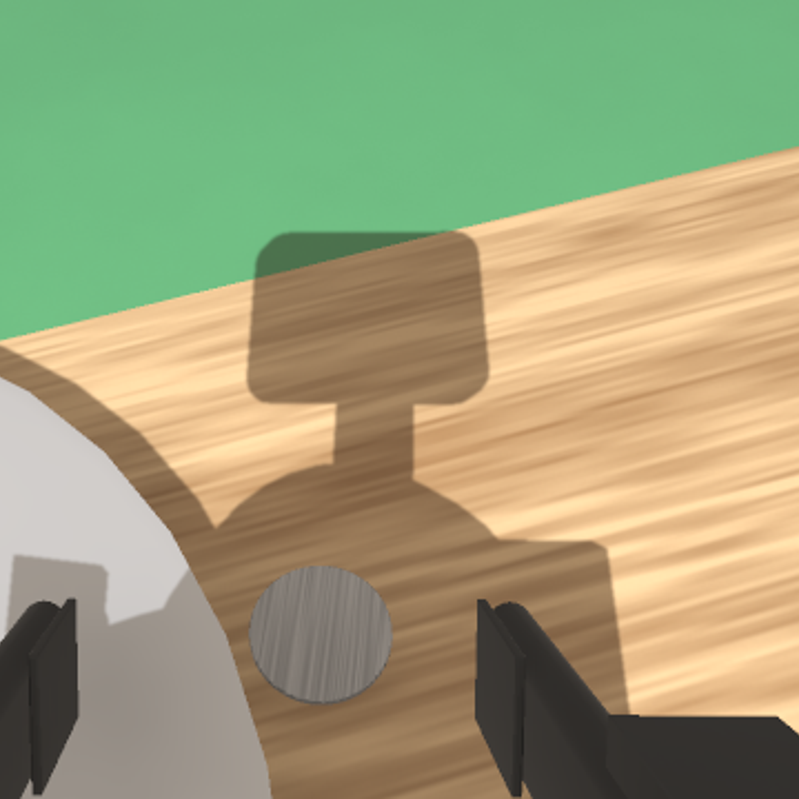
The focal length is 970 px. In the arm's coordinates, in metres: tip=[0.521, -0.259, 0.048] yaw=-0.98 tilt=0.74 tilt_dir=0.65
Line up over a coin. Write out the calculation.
Coin: pixel (320, 635)
Spot straight below the gripper: (283, 705)
Offset right in the image ~ 0.006 m
Offset up in the image ~ 0.011 m
Image right, in the arm's axes = (cos(yaw), sin(yaw)) = (cos(-0.98), sin(-0.98)) = (0.557, -0.830)
Image up, in the arm's axes = (-sin(yaw), cos(yaw)) = (0.830, 0.557)
Move = offset right * image right + offset up * image up = 0.006 * (0.557, -0.830) + 0.011 * (0.830, 0.557) = (0.012, 0.001) m
Target = tip + move = (0.521, -0.259) + (0.012, 0.001) = (0.533, -0.258) m
Distance to move = sqrt(0.012**2 + 0.001**2) = 0.012 m
Already lined up (within 0.02 m)? 0.012 < 0.02, so yes
